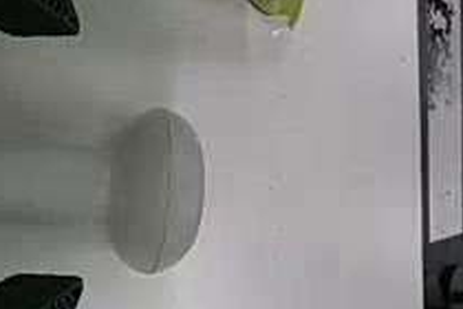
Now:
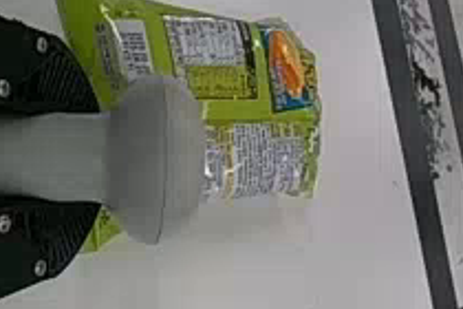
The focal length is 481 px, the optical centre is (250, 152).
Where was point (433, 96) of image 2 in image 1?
[444, 21]
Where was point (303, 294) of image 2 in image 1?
[262, 163]
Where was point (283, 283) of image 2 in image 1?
[236, 142]
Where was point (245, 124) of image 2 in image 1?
out of view
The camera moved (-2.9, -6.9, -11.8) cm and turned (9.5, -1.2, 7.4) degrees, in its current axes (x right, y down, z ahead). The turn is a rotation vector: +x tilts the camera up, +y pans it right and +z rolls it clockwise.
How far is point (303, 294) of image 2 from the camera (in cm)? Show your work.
Match in image 1: (262, 163)
Lens distortion: small
Corrected for the turn = (262, 163) rotated by (-9.5, 1.2, -7.4) degrees = (279, 241)
Disparity in y = 241 - 294 = -53 px
Pixels from centre = 241 - 152 = 89 px
Depth = (focal length * move down - pixels from centre * move ahead) / disparity = (481 * (-6.9) - 89 * (-11.8)) / (-53) = (-3318.9 - (-1050.2)) / (-53) = -2268.7 / (-53) = 42.8 cm
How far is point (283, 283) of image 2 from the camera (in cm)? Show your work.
Match in image 1: (236, 142)
Lens distortion: small
Corrected for the turn = (236, 142) rotated by (-9.5, 1.2, -7.4) degrees = (250, 223)
Disparity in y = 223 - 283 = -60 px
Pixels from centre = 223 - 152 = 71 px
Depth = (focal length * move down - pixels from centre * move ahead) / disparity = (481 * (-6.9) - 71 * (-11.8)) / (-60) = (-3318.9 - (-837.8)) / (-60) = -2481.1 / (-60) = 41.4 cm
